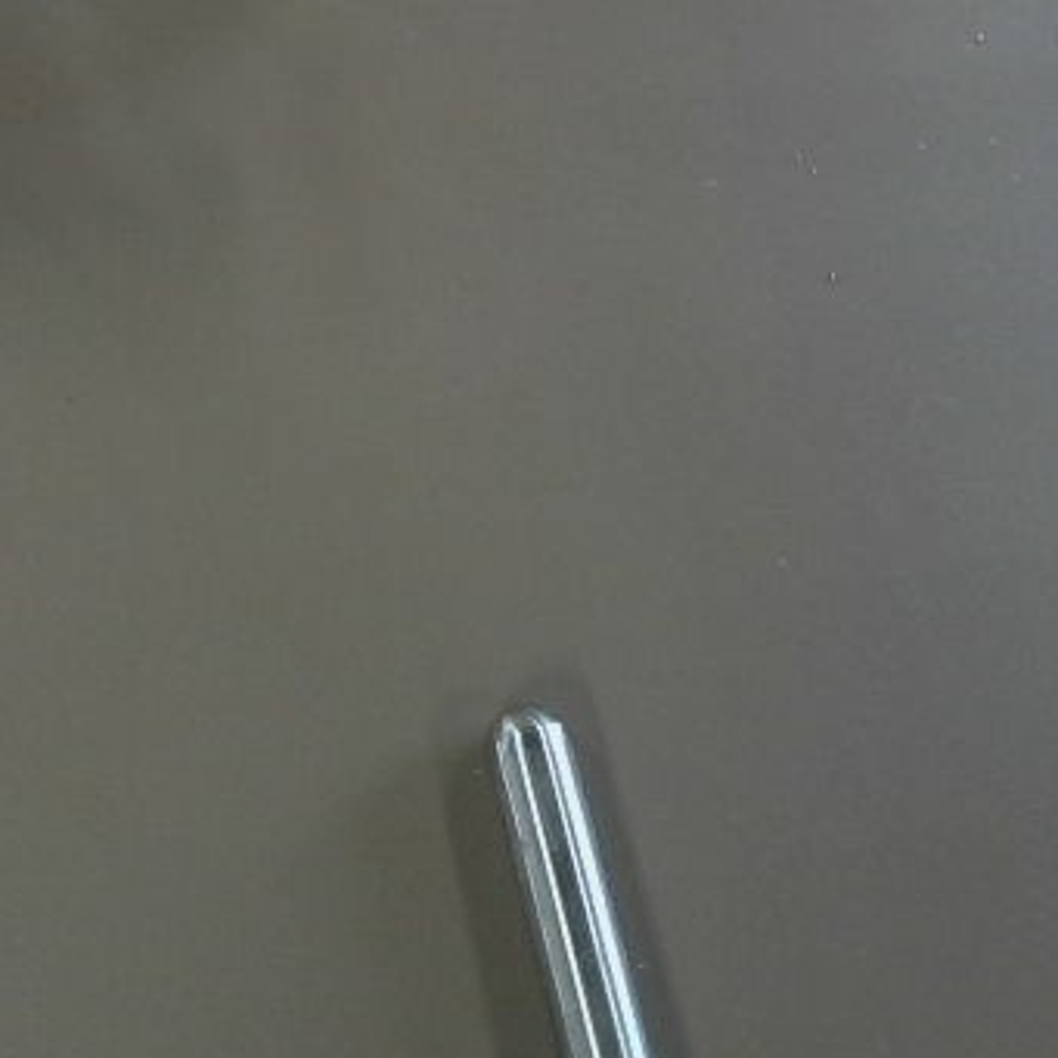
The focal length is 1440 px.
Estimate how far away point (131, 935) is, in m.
0.387
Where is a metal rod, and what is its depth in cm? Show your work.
Location: (550, 833)
Opposite edges: (527, 903), (605, 883)
Apparent span = sqrt((605 - 527)^2 + (903 - 883)^2) = 81 px
True span: about 2.2 cm
Depth = focal length * true span / apparent span = 1440 * 2.2 / 81 = 39.1 cm
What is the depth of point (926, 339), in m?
0.464
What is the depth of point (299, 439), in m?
0.431
